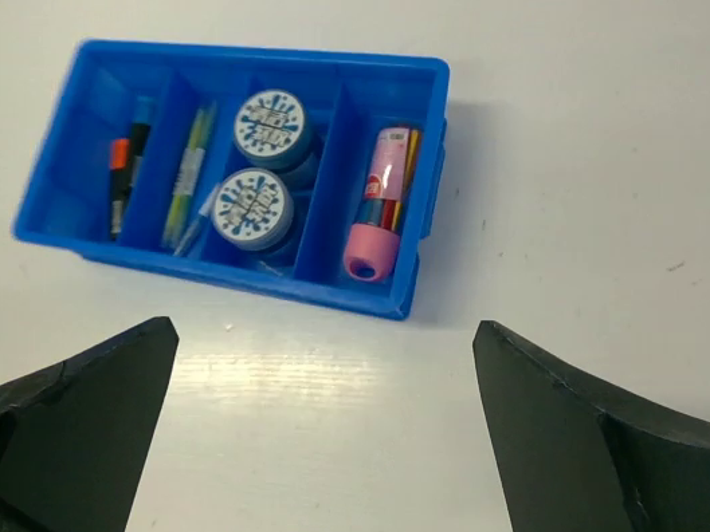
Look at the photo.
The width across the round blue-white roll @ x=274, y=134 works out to 0.066 meters.
